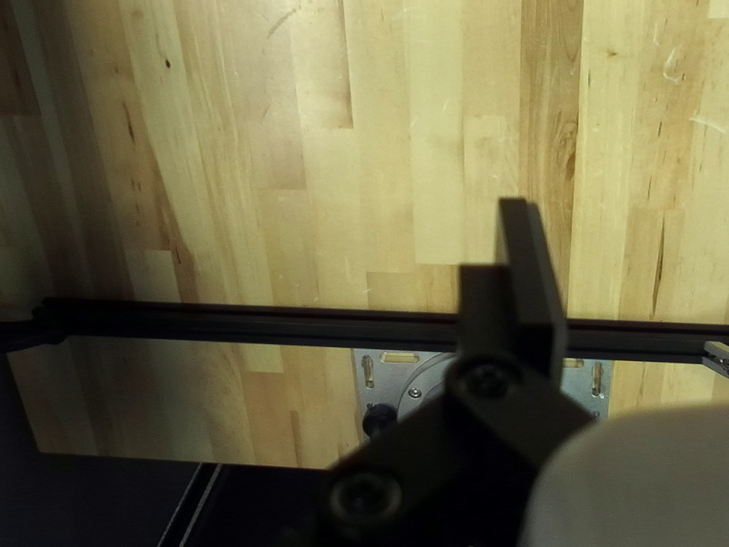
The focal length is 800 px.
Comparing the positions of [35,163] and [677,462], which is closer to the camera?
[677,462]

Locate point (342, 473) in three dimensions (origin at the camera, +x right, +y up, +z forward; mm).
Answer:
(-2, -24, 96)

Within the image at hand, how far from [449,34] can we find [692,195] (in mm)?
184

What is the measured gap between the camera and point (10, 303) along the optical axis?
25.15 inches

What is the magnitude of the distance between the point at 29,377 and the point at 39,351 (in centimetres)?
3.1

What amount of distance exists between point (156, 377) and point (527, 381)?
581mm

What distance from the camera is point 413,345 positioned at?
22.45 inches

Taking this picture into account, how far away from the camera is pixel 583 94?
1.537ft

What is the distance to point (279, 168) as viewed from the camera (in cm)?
53.5

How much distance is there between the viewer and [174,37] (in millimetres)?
503

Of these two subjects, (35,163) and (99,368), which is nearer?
(35,163)

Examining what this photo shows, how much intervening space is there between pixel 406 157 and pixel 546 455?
1.419 ft

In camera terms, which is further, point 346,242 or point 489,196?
point 346,242

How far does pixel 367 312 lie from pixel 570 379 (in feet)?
0.506

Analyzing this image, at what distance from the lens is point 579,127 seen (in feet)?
1.573

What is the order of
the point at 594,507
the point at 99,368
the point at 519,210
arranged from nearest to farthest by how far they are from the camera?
the point at 594,507
the point at 519,210
the point at 99,368

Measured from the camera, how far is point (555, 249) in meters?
0.524

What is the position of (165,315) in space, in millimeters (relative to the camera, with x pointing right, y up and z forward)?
(-144, -30, 603)

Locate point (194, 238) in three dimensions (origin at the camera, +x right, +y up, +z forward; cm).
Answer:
(-11.9, 2.5, 57.7)

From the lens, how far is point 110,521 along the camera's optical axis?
86.2cm

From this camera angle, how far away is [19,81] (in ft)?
1.773

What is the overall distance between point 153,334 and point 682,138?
0.393 meters

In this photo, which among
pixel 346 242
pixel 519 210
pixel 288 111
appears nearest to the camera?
pixel 519 210
